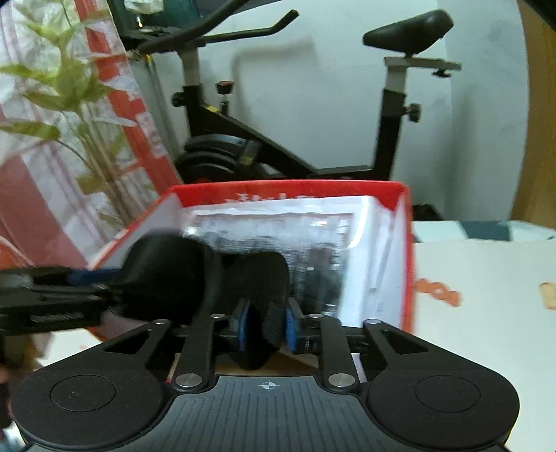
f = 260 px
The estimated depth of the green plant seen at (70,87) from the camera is 0.387 m.
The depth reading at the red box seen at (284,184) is 0.274 m.
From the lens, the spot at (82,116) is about 0.442 m away.
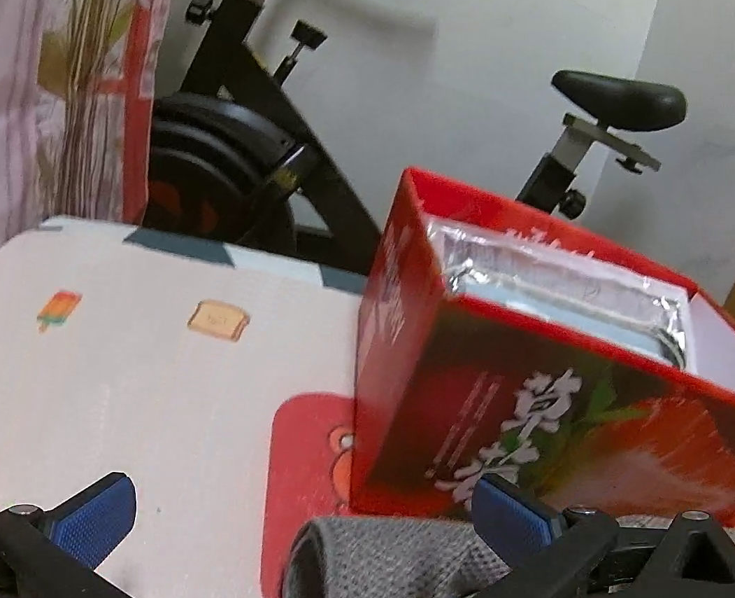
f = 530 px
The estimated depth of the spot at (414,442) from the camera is 0.227 m.
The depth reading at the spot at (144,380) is 0.285 m.
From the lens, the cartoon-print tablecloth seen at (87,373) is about 0.274 m away.
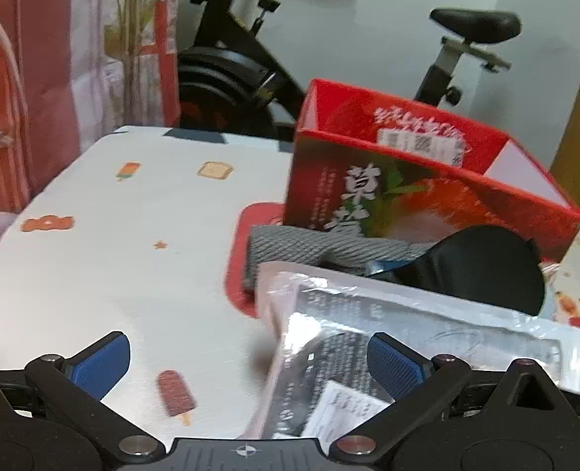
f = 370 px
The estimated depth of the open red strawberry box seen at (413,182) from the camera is 0.299 m.
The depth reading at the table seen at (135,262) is 0.322 m.
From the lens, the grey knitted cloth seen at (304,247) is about 0.290 m away.
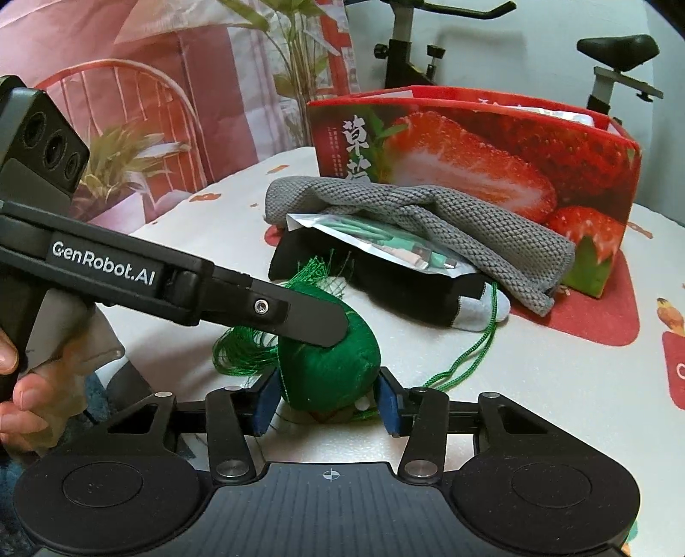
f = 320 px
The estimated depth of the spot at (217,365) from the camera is 0.204 m.
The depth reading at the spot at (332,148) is 0.301 m.
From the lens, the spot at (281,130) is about 0.624 m away.
